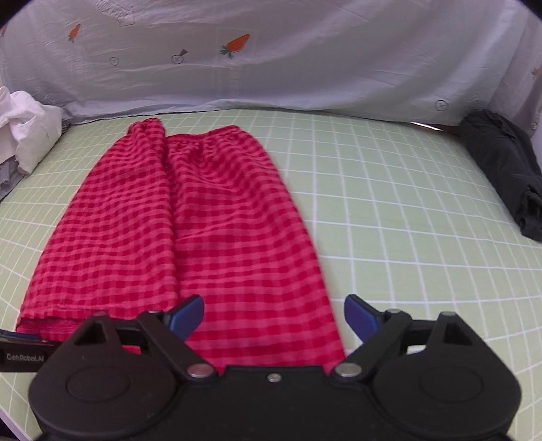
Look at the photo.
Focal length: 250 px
In this image, the depth of the surface at 151,249 is roughly 8.7 inches.
The nearer to the camera, of the surface at 417,253 and the surface at 222,164, is the surface at 417,253.
As the crow flies, the surface at 222,164 to the surface at 342,319 is 9.2 inches.
The camera is separated from the surface at 225,243 by 9.5 inches.
From the lens, the surface at 342,319 is about 7.7 inches away.
From where the picture was taken, the surface at 289,118 is about 17.8 inches away.
The estimated depth of the surface at 322,129 from the camera is 16.7 inches.
